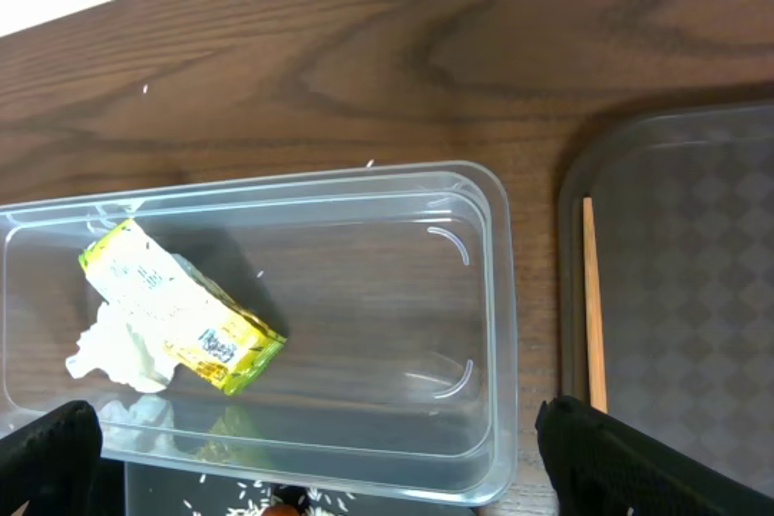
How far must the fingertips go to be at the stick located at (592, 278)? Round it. 21 cm.
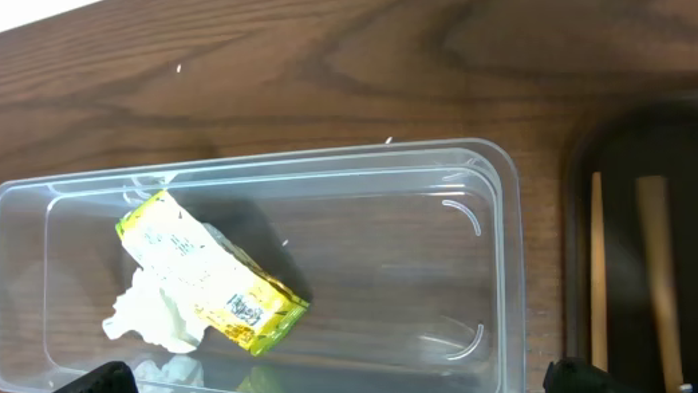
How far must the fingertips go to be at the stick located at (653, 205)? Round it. 23 cm.
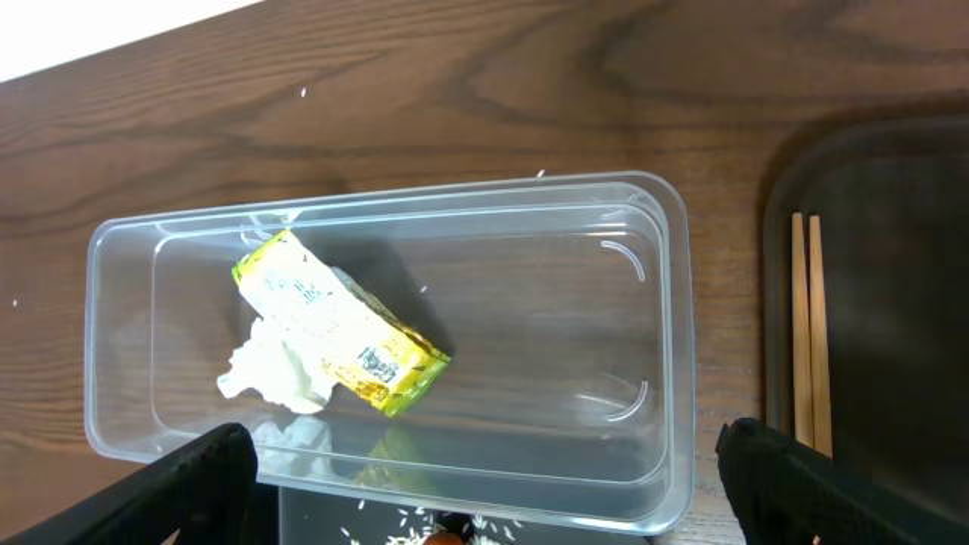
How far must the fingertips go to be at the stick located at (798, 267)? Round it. 22 cm.
